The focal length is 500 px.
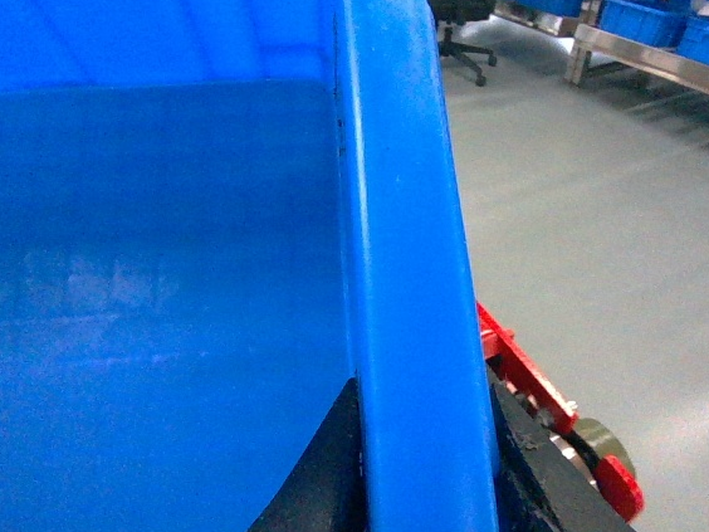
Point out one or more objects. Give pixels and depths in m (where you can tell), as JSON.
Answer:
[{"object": "metal rack", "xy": [669, 58]}, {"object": "wheel", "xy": [604, 440], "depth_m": 0.429}]

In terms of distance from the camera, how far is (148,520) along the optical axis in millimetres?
208

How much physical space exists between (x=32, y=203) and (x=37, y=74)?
0.070 meters

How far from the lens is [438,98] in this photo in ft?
0.276

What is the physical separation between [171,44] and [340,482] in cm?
24.3

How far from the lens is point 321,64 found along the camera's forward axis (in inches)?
10.20

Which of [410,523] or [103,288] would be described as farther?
[103,288]

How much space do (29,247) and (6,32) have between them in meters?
0.102

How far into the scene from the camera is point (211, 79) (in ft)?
0.895

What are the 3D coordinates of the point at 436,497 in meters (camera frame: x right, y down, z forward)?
(0.011, 0.030, 0.065)

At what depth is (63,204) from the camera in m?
0.263

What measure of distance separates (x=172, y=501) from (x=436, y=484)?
18.1 cm

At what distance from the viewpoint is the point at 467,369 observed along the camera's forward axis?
7.0 cm

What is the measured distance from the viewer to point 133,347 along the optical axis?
0.767 feet

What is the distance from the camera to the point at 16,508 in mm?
213

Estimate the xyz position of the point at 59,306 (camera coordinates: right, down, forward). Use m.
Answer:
(-0.141, 0.019, 0.245)

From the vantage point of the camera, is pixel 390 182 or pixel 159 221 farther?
pixel 159 221

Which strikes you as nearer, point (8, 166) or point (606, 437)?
point (8, 166)
